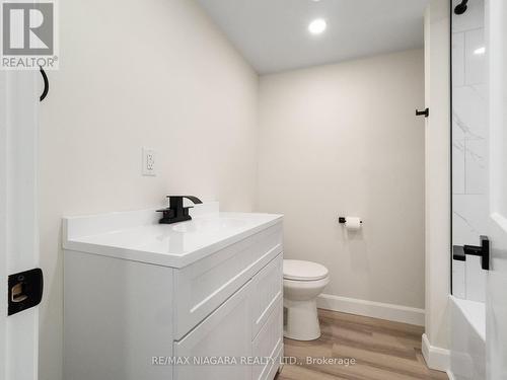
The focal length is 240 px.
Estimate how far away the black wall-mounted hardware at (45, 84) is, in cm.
79.3
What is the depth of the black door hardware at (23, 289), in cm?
34.5
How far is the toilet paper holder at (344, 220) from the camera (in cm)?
222.5
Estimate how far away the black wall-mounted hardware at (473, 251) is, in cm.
62.6
